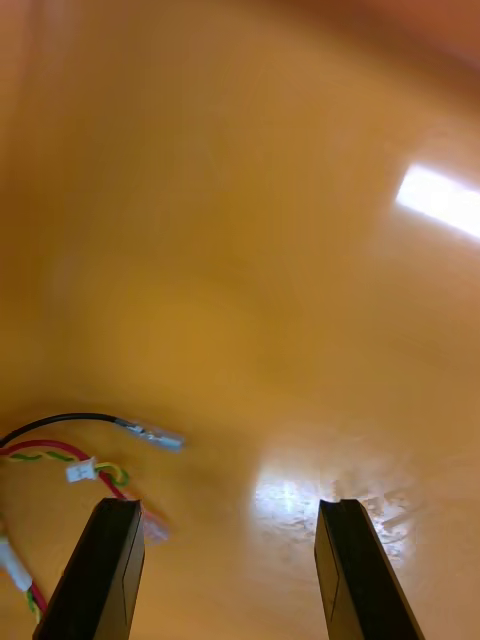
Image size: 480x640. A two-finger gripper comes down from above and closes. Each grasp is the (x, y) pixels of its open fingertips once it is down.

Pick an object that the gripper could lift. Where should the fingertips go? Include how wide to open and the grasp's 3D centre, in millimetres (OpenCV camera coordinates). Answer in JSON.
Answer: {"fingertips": [[84, 493], [123, 420]], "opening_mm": 32, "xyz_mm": [-42, 45, 128]}

